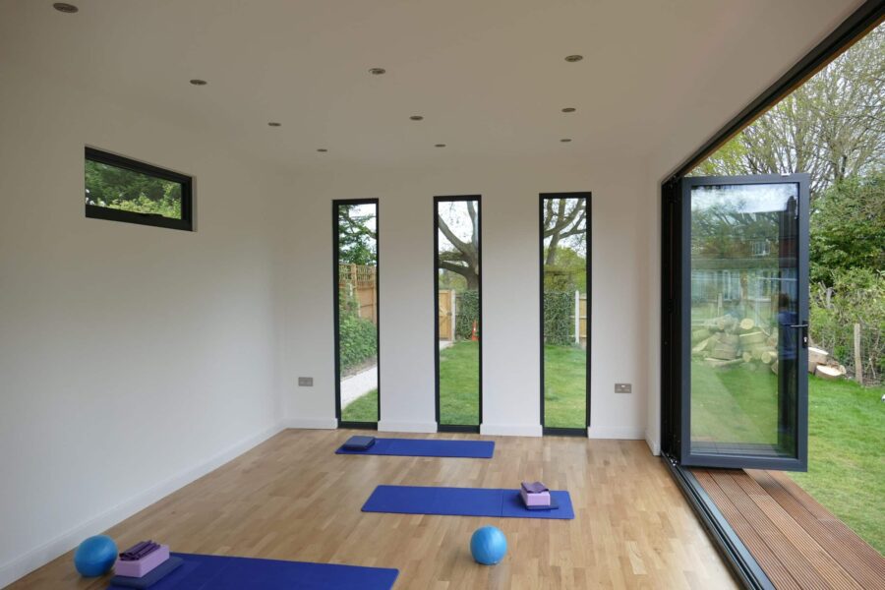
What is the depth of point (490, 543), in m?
3.084
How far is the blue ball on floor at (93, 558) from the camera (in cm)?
301.2
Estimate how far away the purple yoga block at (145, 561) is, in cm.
297.3
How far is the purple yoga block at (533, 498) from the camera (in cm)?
382.0
